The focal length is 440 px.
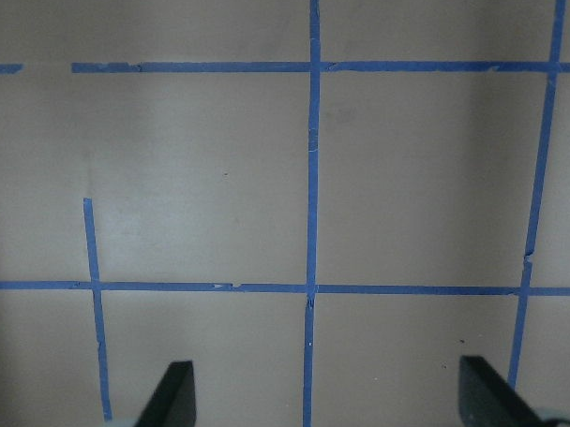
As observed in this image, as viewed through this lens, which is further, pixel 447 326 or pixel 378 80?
pixel 447 326

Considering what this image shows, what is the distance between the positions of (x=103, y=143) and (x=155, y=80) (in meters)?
0.089

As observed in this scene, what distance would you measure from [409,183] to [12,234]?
44.4 cm

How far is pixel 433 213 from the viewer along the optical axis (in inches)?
18.43

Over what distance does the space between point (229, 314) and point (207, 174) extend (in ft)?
0.535

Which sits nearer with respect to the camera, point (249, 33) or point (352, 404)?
point (249, 33)

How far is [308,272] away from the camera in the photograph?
19.26 inches

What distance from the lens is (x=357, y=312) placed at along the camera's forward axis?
0.497 metres

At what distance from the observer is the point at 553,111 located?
43.9cm

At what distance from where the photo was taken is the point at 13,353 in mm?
529

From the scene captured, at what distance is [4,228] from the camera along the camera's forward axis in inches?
19.45

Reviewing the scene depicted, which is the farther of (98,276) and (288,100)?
(98,276)

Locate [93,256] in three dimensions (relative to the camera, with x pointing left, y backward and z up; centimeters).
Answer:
(21.7, -49.6, -4.8)

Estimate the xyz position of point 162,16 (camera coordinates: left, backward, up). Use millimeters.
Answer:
(122, -436, 197)

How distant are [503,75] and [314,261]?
10.78 inches

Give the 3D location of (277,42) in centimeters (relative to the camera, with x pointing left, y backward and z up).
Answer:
(0.7, -43.7, 17.2)

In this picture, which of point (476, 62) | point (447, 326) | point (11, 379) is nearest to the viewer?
point (476, 62)

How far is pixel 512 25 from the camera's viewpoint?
0.423 m

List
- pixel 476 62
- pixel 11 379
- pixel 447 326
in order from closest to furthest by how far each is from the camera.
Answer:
pixel 476 62 < pixel 447 326 < pixel 11 379

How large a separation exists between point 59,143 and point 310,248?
0.962 ft

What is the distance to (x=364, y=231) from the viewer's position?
18.74 inches

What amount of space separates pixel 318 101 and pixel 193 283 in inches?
9.61

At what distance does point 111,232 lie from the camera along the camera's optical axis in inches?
19.26
